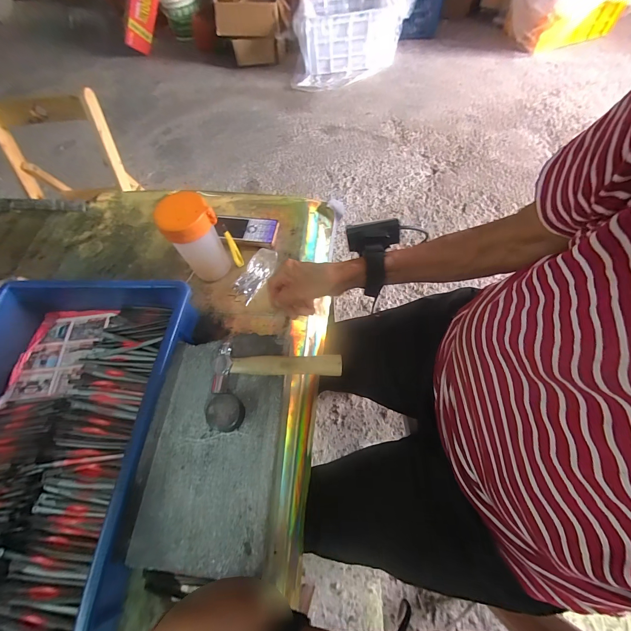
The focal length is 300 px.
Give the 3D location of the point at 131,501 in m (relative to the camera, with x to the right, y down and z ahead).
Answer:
(-0.191, 0.192, 0.311)

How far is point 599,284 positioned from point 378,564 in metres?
0.397

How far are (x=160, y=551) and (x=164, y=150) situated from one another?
178.0 cm

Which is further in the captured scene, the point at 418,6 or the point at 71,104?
the point at 418,6

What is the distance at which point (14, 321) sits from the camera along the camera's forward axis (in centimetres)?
44.1

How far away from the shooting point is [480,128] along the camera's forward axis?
1438mm

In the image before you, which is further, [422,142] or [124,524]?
[422,142]

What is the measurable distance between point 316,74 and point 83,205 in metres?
1.735

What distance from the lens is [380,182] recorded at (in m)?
1.347

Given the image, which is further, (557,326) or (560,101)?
(560,101)

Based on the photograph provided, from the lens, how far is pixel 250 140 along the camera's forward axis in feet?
5.122

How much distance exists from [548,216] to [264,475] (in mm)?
367

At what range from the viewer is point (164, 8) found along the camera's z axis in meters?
1.947

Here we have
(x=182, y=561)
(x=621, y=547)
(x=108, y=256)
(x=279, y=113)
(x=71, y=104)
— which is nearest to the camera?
(x=621, y=547)

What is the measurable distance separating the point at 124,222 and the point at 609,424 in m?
0.715

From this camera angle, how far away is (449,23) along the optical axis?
6.449 ft

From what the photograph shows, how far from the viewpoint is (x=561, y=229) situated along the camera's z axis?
0.860 ft

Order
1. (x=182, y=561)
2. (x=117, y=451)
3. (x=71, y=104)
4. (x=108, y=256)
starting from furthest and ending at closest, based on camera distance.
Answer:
(x=71, y=104), (x=108, y=256), (x=117, y=451), (x=182, y=561)

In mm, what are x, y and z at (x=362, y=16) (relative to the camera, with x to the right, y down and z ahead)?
(245, -1562, 1570)

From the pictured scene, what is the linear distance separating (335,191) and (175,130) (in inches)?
38.83

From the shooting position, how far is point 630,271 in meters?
0.170

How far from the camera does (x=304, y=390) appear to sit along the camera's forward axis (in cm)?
41.9

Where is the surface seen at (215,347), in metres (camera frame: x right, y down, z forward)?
(-0.128, 0.041, 0.384)
